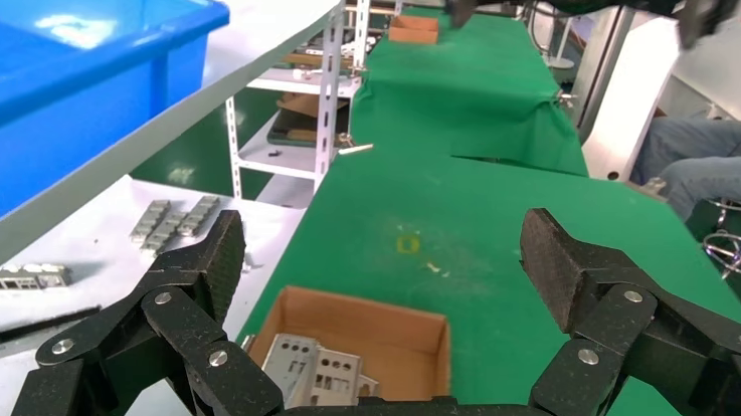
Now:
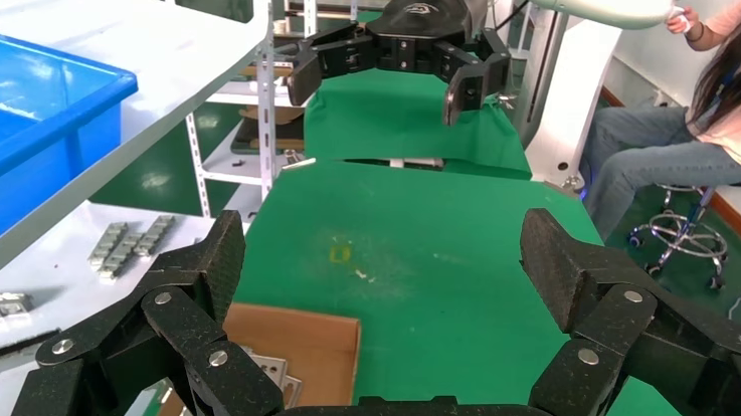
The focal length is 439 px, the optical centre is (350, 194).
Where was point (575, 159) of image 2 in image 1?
[627, 168]
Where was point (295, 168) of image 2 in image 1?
[351, 152]
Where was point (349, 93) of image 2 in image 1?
[399, 84]
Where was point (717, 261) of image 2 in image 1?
out of view
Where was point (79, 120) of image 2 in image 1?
[173, 41]
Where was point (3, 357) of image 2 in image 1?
[41, 331]
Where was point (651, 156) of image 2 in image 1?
[717, 168]
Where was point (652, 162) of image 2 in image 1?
[718, 174]
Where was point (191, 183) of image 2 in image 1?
[227, 171]
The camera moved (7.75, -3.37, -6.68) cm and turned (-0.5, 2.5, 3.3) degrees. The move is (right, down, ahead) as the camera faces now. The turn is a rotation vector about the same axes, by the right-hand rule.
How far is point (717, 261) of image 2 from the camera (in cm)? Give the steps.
Same point in image 1: out of view, so can't triangulate
Depth ≈ 197.0 cm
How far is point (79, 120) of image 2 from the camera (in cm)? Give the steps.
Same point in image 1: (173, 41)
Lens distortion: small
With the camera's turn undone = (173, 41) rotated by (0.5, -2.5, -3.3) degrees = (141, 45)
Shift in y = 45 − 120 = -75 px
Pixels from centre = 45 − 194 = -149 px
Depth = (focal length × move down − pixels from centre × move ahead) ÷ shift = (439 × (-3.37) − (-149) × (-6.68)) ÷ (-75) = (-1479.43 − 995.32) ÷ (-75) = -2474.75 ÷ (-75) = 33.0 cm
